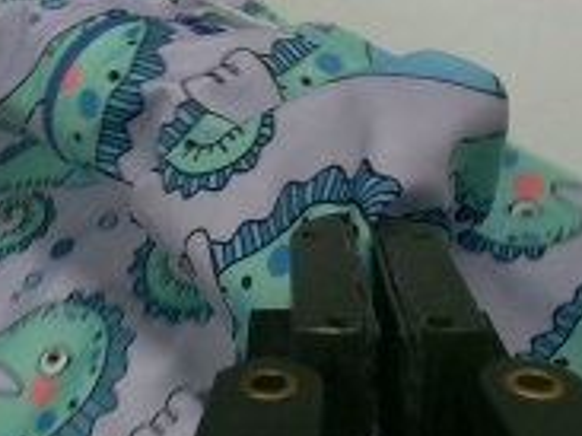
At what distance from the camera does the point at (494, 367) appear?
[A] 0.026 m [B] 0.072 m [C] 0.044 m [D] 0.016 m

B

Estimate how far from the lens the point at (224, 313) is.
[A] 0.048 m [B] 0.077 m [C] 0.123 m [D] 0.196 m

C

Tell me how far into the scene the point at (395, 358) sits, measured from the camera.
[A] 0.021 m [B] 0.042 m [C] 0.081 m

C

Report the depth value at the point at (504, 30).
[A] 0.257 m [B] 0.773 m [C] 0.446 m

A

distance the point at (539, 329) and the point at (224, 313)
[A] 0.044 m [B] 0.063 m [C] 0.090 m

C

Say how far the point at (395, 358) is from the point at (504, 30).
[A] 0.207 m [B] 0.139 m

A

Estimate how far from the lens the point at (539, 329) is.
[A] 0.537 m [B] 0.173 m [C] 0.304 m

B

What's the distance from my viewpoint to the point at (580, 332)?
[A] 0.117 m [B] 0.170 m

B

